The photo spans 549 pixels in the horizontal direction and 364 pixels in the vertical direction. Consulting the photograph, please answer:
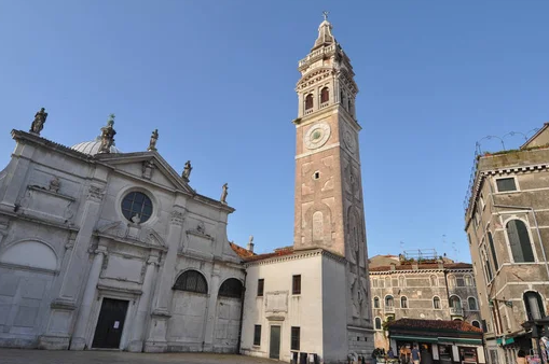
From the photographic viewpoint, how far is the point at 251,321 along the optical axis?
2243 centimetres

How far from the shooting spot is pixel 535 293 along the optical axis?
16782 mm

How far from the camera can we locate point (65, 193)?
1758cm

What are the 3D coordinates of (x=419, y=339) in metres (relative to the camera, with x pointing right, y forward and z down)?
(13.34, 30.33, 14.68)

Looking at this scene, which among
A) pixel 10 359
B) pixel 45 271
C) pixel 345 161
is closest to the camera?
pixel 10 359

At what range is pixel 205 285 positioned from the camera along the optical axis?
2197 centimetres

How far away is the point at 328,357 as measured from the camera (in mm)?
18974

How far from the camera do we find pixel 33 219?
15902 millimetres

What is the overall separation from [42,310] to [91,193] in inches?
257

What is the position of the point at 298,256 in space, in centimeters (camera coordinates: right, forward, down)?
(155, 2169, 504)

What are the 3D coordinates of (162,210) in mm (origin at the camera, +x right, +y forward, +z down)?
(-7563, 21399, 1937)

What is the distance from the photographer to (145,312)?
18.6 meters

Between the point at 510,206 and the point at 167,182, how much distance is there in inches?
819

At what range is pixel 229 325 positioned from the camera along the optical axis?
22.4 metres

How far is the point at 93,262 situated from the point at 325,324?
13892mm

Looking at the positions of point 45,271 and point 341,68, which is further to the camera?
point 341,68

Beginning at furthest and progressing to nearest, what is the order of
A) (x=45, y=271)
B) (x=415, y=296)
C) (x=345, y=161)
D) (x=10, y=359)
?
(x=415, y=296)
(x=345, y=161)
(x=45, y=271)
(x=10, y=359)

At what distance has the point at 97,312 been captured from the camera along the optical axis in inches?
671

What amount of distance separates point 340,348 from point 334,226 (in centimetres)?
855

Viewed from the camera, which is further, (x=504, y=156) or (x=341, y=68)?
(x=341, y=68)

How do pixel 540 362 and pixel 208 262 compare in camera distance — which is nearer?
pixel 540 362

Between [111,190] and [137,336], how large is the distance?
28.8 ft

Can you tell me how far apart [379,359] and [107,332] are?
17.7 metres
